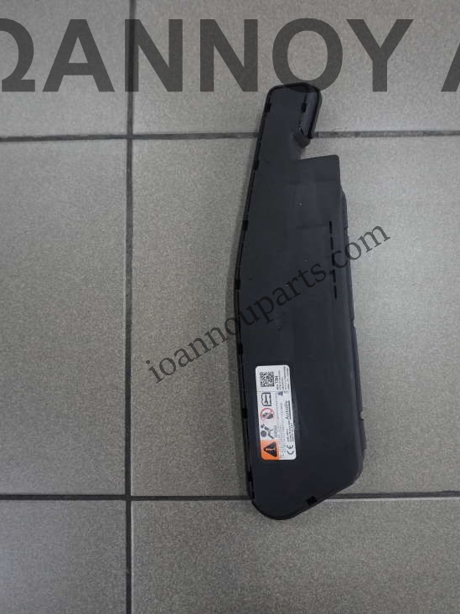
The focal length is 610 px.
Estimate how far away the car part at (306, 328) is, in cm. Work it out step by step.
Edges: (276, 87), (309, 510)
Physical span ~ 38.2 cm
Span in the image = sqrt((309 - 276)**2 + (510 - 87)**2) = 424 px
Distance = focal length * physical span / span in the image = 610 * 38.2 / 424 = 55.0 cm
